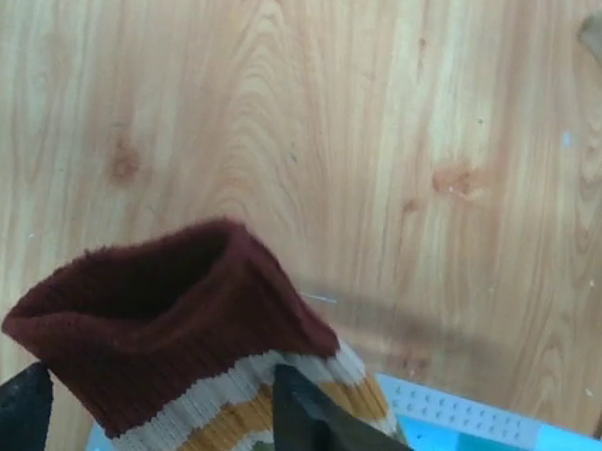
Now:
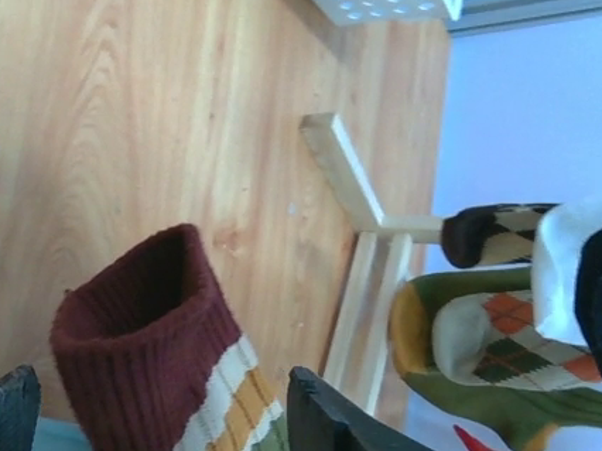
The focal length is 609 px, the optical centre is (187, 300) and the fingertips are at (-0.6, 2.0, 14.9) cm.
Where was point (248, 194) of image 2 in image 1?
[486, 126]
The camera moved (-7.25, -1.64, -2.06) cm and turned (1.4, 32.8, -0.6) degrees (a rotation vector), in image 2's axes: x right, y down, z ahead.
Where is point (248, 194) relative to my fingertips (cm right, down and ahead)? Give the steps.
Match in image 1: (486, 126)
Lens distortion: small
With the camera's turn undone = (486, 126) rotated by (-1.4, -32.8, 0.6) degrees = (117, 159)
Disparity in x = 117 - 248 = -131 px
Pixels from centre = 117 - 187 = -70 px
Depth = (focal length * move right - pixels from centre * move ahead) / disparity = (609 * (-7.25) - (-70) * (-2.06)) / (-131) = (-4415.25 - 144.2) / (-131) = -4559.45 / (-131) = 34.8 cm
Right of the camera = (x - centre x) * depth / focal length = (248 - 187) * 34.8 / 609 = 3.5 cm
Down from the camera = (y - centre y) * depth / focal length = (194 - 300) * 34.8 / 609 = -6.1 cm
From the fingertips = (right, down, depth) - fingertips = (3.5, -6.1, 34.8) - (-0.6, 2.0, 14.9) = (4.1, -8.1, 19.9) cm
Would the fingertips close on that exact spot? no
